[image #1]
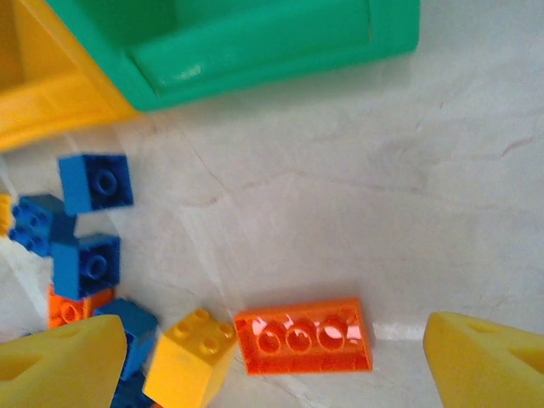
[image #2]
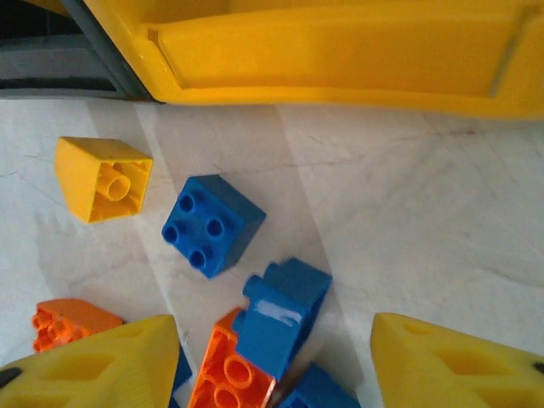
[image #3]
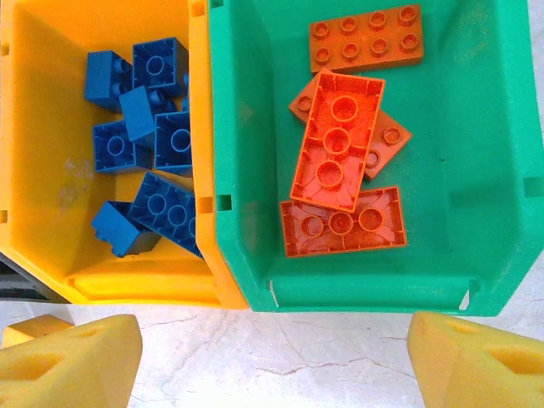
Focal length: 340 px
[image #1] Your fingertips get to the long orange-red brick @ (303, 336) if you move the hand 0.016 meters right, 0.058 meters down and 0.051 meters forward.
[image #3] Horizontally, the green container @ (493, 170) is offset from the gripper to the right.
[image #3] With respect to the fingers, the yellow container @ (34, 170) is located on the left.
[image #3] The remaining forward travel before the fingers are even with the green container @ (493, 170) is 0.055 meters.
